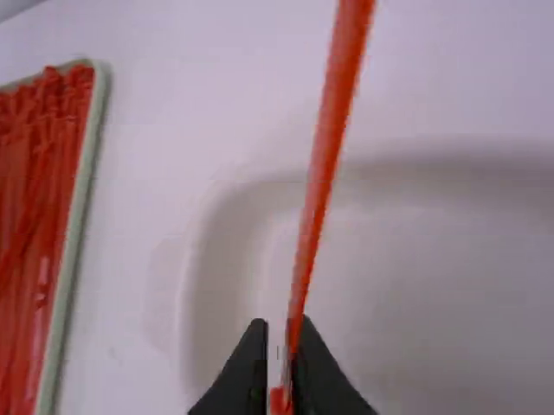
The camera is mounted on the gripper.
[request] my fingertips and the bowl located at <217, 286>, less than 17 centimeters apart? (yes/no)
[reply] yes
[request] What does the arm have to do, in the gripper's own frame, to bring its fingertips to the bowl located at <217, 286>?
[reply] left: 3.5 centimeters; down: 4.7 centimeters; forward: 8.1 centimeters
